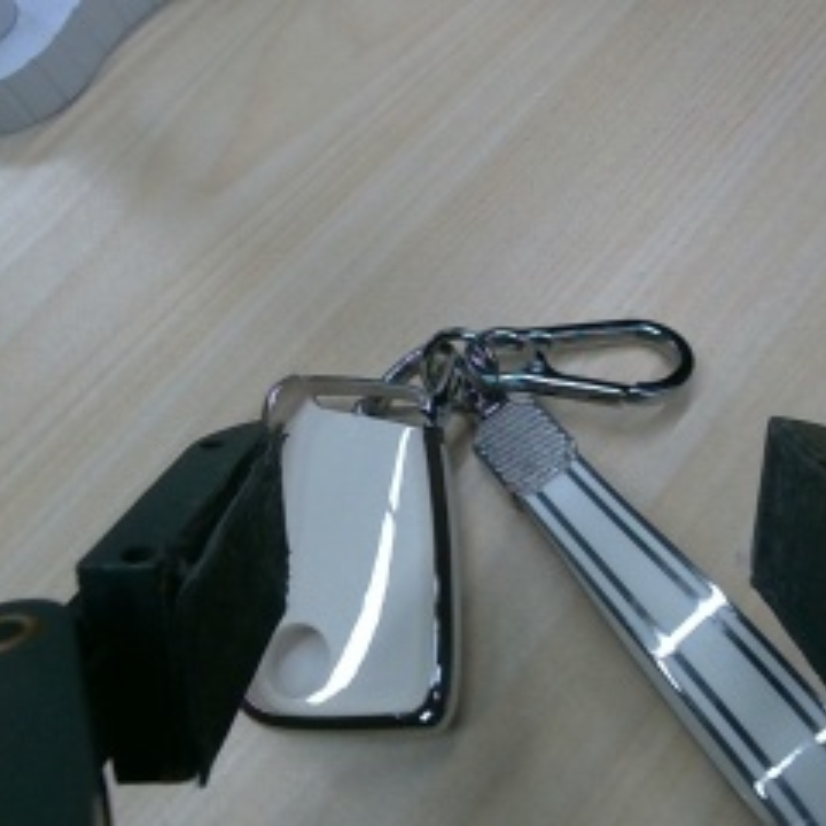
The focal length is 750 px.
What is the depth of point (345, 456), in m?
0.143
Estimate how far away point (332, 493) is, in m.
0.140
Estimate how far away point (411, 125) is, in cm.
18.9
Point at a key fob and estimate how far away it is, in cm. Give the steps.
Location: (359, 662)
Opposite edges: (348, 726), (373, 383)
Apparent span = sqrt((373 - 348)**2 + (726 - 383)**2) = 344 px
True span ~ 6.4 cm
Depth = focal length * true span / apparent span = 750 * 6.4 / 344 = 14.0 cm
